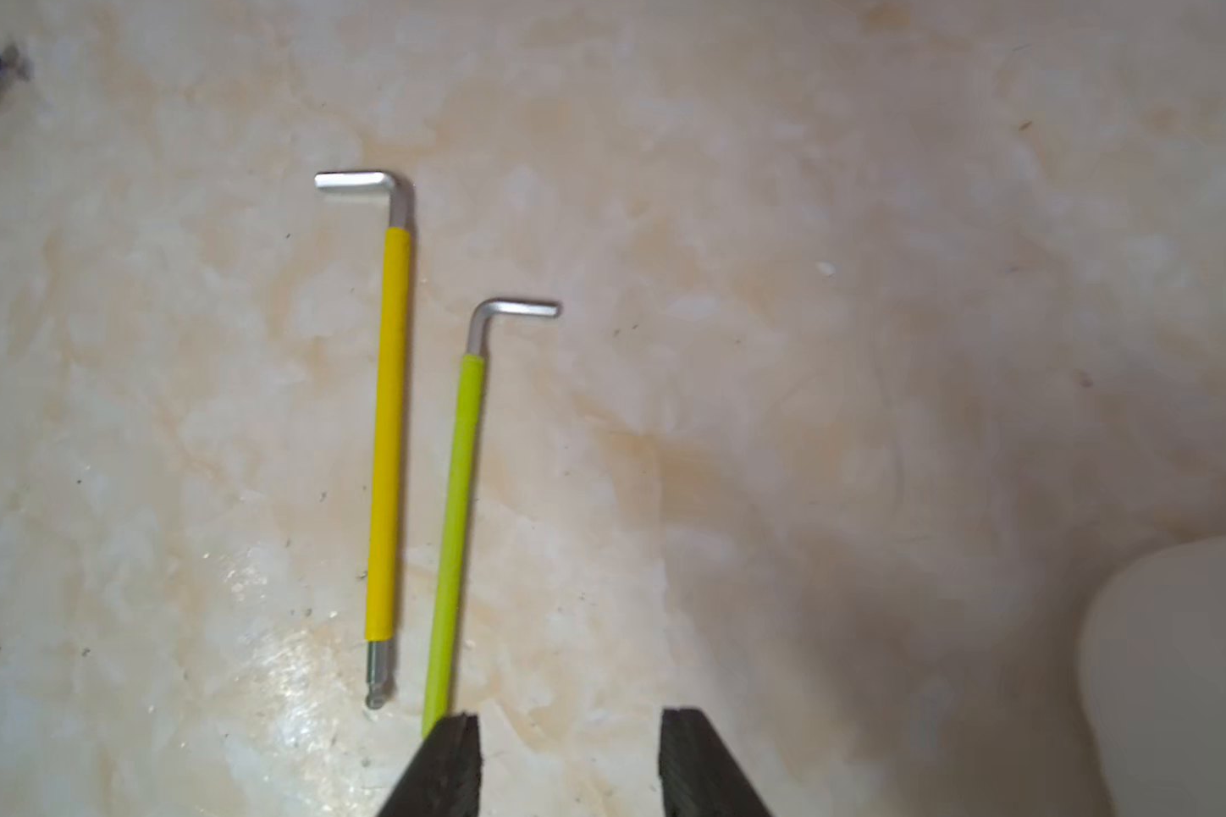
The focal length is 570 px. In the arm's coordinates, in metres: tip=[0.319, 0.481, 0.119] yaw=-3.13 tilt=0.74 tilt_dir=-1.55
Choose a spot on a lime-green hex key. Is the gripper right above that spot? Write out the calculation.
Lime-green hex key: at (459, 507)
Spot straight below the gripper: (561, 688)
Offset right in the image ≈ -0.036 m
Offset up in the image ≈ 0.054 m
Image right, in the arm's axes = (cos(yaw), sin(yaw)) = (cos(-3.13), sin(-3.13)) = (-1.000, -0.012)
Image up, in the arm's axes = (-sin(yaw), cos(yaw)) = (0.012, -1.000)
Move = offset right × image right + offset up × image up = -0.036 × (-1.000, -0.012) + 0.054 × (0.012, -1.000) = (0.037, -0.054) m
Target = tip + move = (0.319, 0.481) + (0.037, -0.054) = (0.356, 0.427) m
Length of the move = √(0.037² + (-0.054)²) = 0.065 m
Lined up (within 0.02 m)? 0.065 ≥ 0.02, so no
